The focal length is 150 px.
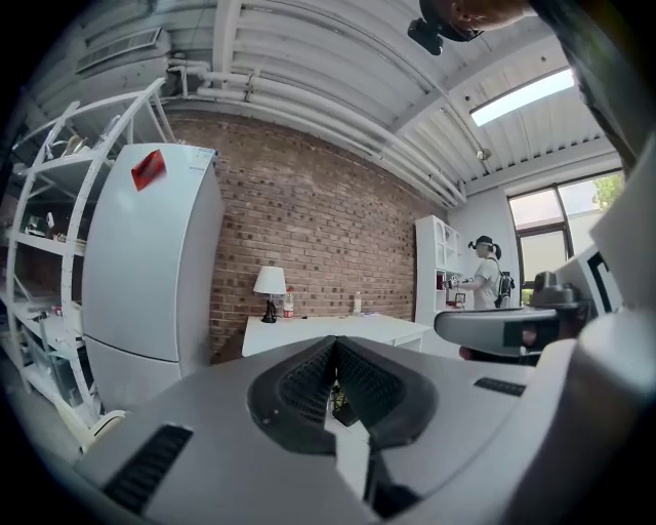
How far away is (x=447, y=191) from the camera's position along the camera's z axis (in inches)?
79.85

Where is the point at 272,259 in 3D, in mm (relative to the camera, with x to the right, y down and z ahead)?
(-425, -15, 1103)

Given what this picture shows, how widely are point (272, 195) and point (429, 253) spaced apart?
1764 mm

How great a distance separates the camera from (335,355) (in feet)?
0.326

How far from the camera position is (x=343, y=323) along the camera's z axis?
1.070 meters

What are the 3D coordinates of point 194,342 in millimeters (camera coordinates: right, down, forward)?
(-637, 382, 541)

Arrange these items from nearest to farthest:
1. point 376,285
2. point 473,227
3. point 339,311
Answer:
point 339,311 → point 376,285 → point 473,227

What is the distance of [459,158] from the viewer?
5.381 ft

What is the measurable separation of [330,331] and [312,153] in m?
1.548

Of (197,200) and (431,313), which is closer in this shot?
(197,200)

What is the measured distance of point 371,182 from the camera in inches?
64.18

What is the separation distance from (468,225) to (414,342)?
8.013ft

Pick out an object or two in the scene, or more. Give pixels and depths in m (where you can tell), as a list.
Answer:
- fridge (150, 276)
- brick wall (318, 226): 1.292 m
- lamp (270, 283): 0.881 m
- white bench (337, 326): 0.982 m

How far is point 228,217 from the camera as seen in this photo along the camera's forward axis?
977mm

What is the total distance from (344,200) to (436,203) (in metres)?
1.996

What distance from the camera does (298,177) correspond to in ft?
4.075

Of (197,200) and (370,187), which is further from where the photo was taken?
(370,187)

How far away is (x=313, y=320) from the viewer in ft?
3.573
